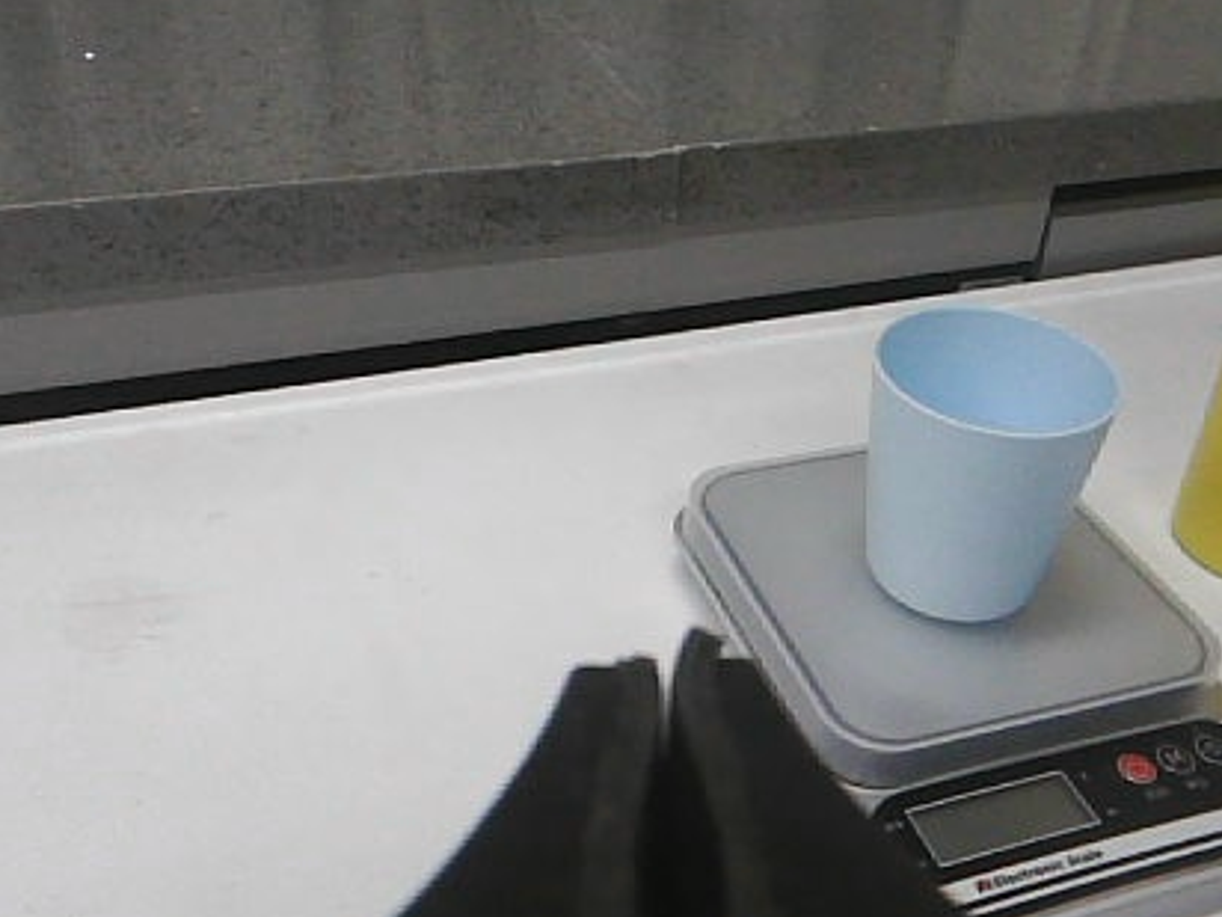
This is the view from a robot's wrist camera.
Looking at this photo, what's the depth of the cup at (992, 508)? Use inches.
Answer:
About 17.2 in from the camera.
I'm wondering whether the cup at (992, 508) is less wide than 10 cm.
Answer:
yes
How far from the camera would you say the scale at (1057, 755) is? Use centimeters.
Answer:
45.0 cm or so.
